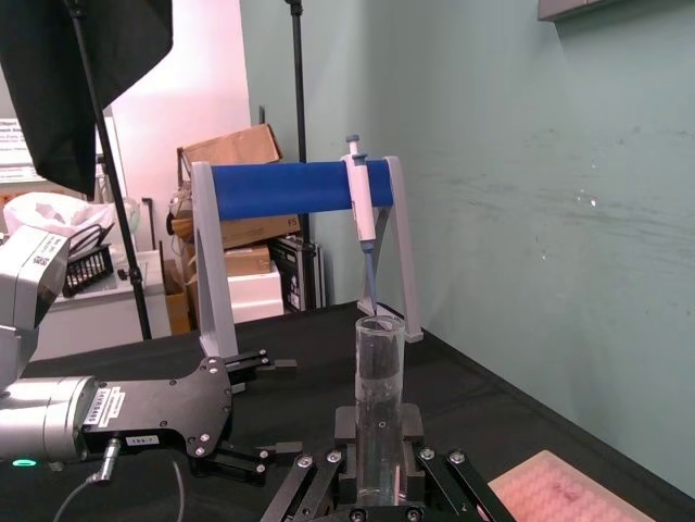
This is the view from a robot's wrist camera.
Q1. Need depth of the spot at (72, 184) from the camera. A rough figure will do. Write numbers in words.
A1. one hundred centimetres

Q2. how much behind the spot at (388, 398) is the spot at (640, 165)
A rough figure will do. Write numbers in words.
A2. forty-seven centimetres

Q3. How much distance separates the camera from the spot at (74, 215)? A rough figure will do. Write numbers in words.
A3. one hundred twenty-three centimetres

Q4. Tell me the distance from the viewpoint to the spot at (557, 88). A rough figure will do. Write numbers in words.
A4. seventy-two centimetres

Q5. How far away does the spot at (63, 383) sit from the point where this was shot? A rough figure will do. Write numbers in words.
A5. twenty-nine centimetres

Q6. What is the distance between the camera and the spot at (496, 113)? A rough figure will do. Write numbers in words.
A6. eighty-five centimetres

